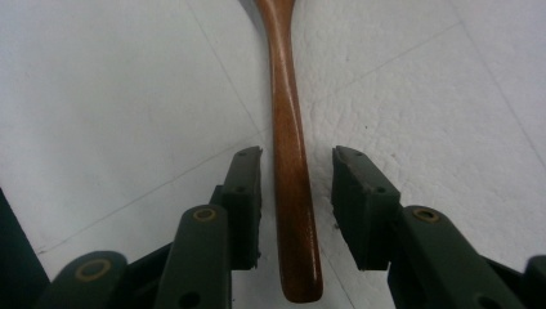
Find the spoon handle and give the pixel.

x=287, y=129

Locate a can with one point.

The camera can't see the can from here.

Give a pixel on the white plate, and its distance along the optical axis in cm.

I can't answer that: there isn't a white plate in the photo.

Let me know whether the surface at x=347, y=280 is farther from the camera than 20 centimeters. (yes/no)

no

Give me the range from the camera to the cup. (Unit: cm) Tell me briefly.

This photo doesn't show any cup.

